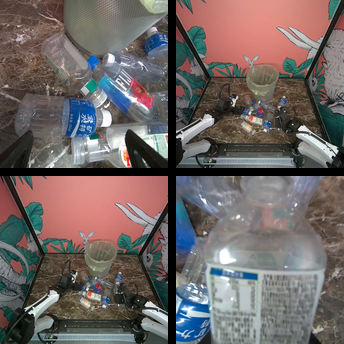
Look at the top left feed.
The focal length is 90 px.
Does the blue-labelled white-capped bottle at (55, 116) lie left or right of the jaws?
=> left
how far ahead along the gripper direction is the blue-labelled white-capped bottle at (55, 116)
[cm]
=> 4.4 centimetres
